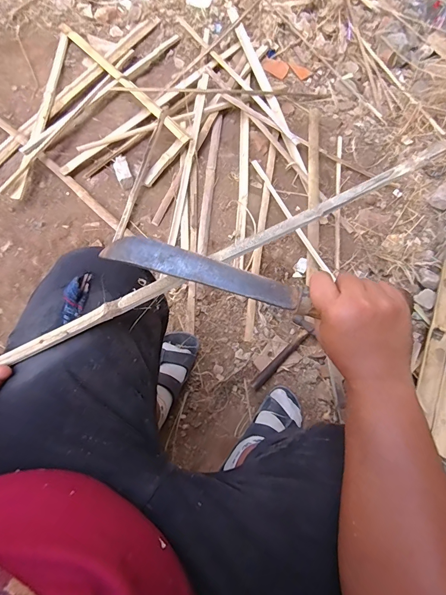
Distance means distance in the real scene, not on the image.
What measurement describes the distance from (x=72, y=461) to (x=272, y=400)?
1.565ft

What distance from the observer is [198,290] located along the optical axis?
892 millimetres

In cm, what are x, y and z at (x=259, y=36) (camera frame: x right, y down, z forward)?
(13.7, -98.3, 127.8)

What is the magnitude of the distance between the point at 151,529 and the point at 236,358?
493 millimetres

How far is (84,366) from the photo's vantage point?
412mm

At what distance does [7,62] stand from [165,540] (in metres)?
1.57

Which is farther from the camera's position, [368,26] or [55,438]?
[368,26]

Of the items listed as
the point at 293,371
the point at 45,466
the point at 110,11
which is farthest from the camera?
the point at 110,11

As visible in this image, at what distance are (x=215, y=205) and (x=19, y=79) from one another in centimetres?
86.0

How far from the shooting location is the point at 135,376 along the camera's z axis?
44.0 cm

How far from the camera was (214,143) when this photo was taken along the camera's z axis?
1089 millimetres

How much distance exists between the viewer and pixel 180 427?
0.77m

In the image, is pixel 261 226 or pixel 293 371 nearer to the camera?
pixel 293 371

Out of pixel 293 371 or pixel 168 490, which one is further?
pixel 293 371

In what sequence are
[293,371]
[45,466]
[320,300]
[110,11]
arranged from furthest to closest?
[110,11], [293,371], [45,466], [320,300]

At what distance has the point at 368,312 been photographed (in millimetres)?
317

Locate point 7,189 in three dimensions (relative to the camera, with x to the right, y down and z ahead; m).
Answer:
(-0.562, -0.283, 0.906)

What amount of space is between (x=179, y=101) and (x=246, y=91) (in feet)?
0.76

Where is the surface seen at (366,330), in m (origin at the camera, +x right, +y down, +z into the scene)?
(0.136, 0.031, 0.321)

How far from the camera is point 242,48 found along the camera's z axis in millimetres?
1228

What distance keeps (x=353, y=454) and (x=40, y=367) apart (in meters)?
0.35

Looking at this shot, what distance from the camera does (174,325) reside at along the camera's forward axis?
856 mm

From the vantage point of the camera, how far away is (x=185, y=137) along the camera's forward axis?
103.0 cm
